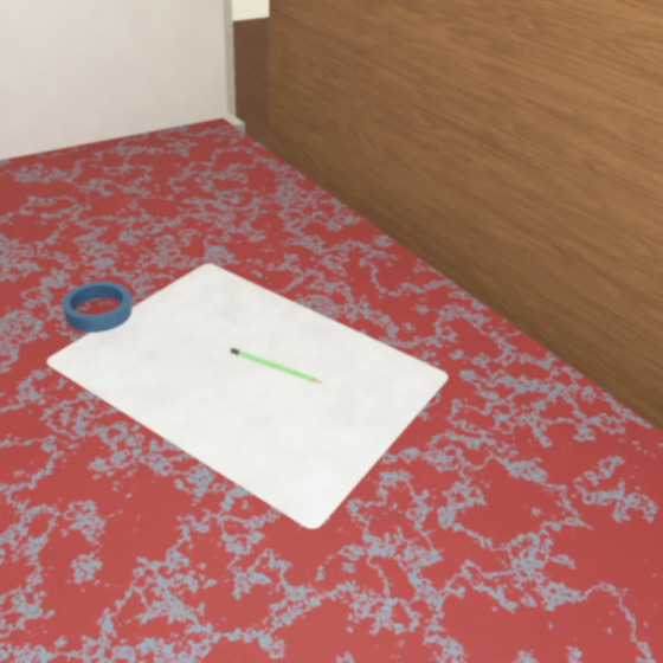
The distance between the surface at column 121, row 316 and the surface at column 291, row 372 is 27.4 cm.
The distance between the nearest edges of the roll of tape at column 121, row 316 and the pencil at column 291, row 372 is 17.4 cm.
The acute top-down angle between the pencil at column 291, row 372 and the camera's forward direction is 68 degrees.
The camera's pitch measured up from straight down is 52 degrees.
